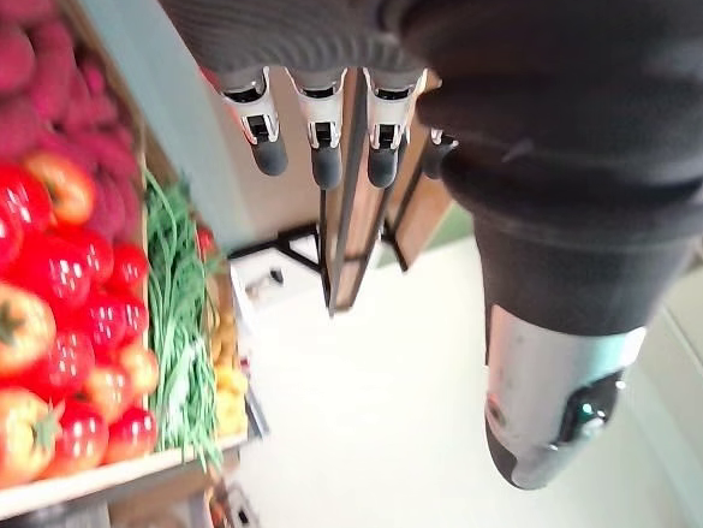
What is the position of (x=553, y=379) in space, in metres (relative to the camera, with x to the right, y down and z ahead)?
(0.045, 0.026, 0.079)

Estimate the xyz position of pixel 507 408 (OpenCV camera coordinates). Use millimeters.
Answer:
(41, 37, 92)

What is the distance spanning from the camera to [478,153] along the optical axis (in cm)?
6.2

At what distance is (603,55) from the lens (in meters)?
0.043

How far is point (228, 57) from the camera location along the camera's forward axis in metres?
0.089

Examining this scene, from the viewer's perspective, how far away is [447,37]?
0.055 metres

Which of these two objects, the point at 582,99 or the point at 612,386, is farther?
the point at 612,386

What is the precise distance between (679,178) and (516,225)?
0.074ft

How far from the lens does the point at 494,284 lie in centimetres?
7.7

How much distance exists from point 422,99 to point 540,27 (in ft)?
0.083

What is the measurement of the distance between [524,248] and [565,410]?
4.6 centimetres

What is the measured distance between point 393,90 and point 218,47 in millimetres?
68

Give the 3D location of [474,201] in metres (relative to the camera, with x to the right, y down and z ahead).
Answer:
(0.022, -0.011, 0.065)

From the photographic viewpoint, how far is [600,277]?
0.201 feet

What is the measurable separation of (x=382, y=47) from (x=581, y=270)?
2.33 inches

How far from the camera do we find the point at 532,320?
73 millimetres

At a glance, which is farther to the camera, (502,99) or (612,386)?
(612,386)

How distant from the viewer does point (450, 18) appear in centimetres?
5.2

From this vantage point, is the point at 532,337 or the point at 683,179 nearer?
the point at 683,179

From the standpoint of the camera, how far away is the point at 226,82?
4.09 inches

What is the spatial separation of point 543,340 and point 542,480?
2.32 inches
